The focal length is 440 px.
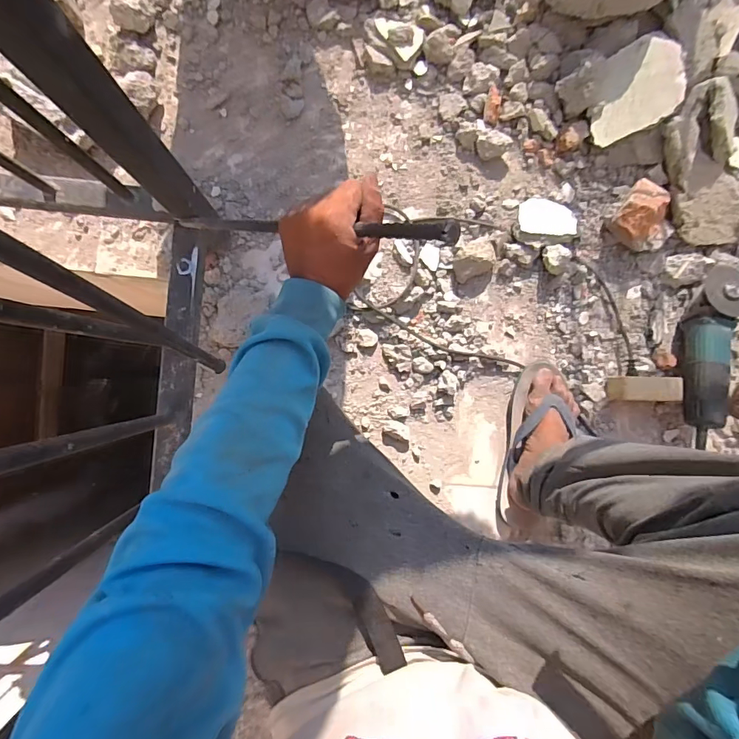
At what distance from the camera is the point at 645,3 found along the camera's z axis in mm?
713

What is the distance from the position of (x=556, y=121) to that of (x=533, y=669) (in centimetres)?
81.0

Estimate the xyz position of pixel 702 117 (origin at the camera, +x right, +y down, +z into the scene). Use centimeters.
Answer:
(54.8, -41.5, 72.7)

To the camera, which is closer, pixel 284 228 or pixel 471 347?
pixel 284 228

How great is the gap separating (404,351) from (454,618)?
0.423 metres

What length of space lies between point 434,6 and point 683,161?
0.498 m

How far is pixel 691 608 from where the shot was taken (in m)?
0.345

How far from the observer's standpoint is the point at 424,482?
758 millimetres

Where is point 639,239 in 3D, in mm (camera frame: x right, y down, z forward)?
(458, -220, 749)

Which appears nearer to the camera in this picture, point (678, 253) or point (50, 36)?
point (50, 36)

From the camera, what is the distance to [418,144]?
0.770 meters

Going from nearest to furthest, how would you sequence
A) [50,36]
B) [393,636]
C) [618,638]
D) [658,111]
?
[50,36], [618,638], [393,636], [658,111]

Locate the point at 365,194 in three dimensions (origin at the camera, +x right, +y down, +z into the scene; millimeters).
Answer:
(-3, -147, 372)

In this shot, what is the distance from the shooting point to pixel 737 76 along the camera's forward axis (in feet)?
2.384

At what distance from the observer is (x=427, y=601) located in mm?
427

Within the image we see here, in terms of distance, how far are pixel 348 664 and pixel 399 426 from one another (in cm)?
36.3

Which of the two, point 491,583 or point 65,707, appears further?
point 491,583

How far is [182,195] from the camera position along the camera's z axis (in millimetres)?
529

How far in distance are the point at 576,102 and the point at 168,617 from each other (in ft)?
2.920

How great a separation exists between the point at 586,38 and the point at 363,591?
933 mm

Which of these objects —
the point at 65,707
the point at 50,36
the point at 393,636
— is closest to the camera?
the point at 65,707

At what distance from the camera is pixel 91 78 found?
0.334m

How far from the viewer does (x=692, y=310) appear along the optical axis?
755 millimetres
